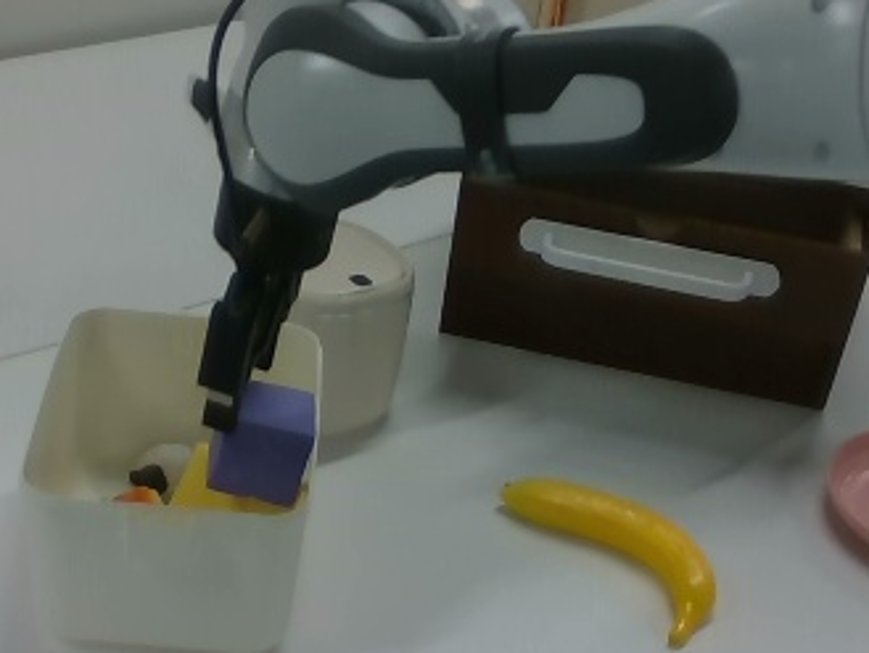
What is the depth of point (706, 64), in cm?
68.0
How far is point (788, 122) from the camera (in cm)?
68.7
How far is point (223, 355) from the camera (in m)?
0.972
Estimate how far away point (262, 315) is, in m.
0.995
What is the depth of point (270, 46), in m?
0.787
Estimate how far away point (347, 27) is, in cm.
77.1
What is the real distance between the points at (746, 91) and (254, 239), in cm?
35.6
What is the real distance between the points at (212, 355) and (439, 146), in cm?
27.0
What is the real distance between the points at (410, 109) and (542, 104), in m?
0.067
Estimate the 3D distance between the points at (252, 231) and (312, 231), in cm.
3.6
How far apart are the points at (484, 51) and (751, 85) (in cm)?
11.9
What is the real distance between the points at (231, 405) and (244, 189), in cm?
14.2
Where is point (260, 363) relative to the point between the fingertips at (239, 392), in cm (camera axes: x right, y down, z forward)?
1.3, -2.0, 2.9
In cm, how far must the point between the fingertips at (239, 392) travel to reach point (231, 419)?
4.5
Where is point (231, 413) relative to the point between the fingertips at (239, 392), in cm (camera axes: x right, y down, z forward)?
-0.2, 1.4, -4.5
